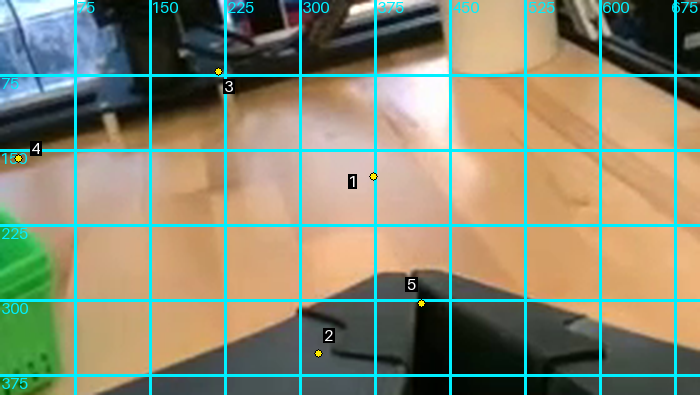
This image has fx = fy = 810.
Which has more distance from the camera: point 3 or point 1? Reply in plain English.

It's point 3.

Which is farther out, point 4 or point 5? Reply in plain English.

That would be point 4.

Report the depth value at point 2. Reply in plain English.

About 71 millimetres from the camera.

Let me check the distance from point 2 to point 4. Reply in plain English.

741 millimetres

